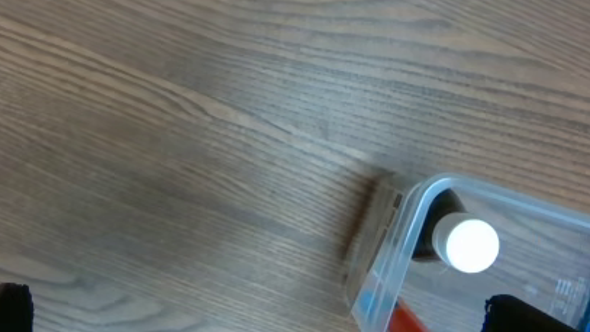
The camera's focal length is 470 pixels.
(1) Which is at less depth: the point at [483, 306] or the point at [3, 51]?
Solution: The point at [3, 51]
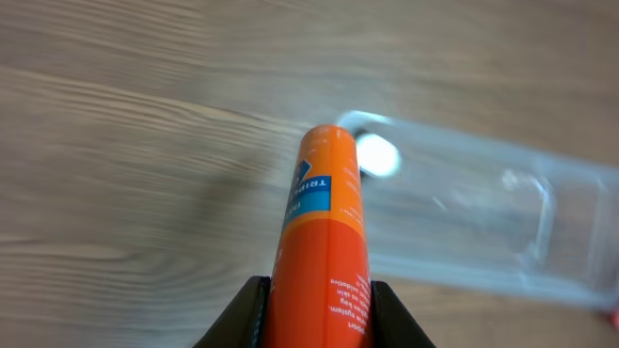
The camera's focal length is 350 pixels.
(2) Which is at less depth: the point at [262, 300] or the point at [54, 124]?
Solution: The point at [262, 300]
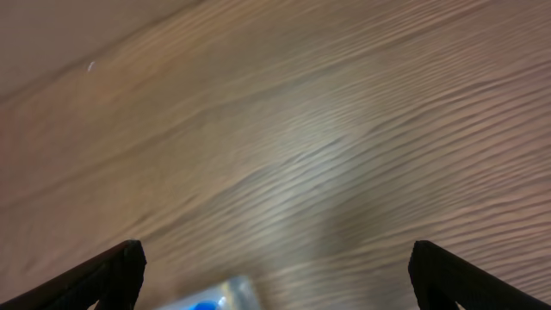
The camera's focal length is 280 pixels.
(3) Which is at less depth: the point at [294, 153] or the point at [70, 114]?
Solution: The point at [294, 153]
